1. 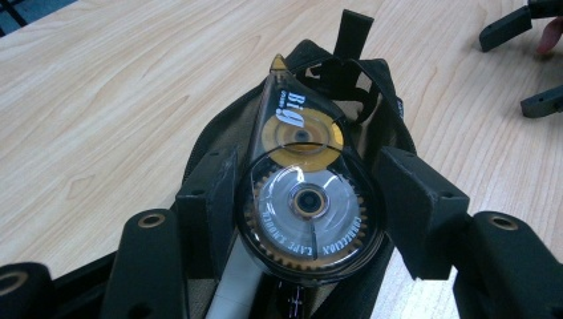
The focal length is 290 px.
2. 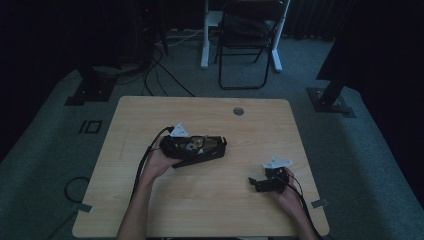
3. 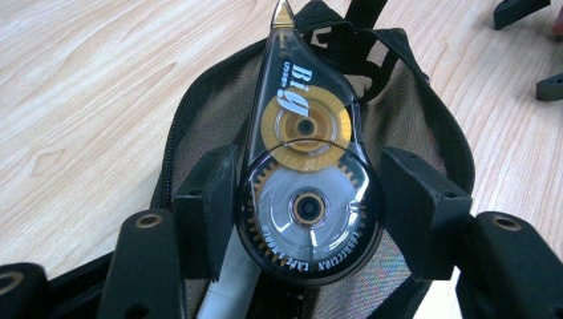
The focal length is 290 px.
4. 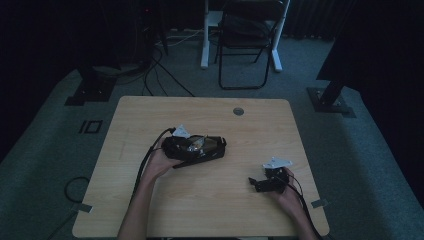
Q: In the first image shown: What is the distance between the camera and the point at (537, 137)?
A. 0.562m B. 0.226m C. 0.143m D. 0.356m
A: B
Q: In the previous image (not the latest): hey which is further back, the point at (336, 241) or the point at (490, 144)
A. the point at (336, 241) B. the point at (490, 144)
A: B
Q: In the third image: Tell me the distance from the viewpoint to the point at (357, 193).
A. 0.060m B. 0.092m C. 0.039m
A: B
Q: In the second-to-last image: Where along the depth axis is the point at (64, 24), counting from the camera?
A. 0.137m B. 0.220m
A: B
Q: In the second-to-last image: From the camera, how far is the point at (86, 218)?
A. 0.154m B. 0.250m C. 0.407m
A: A
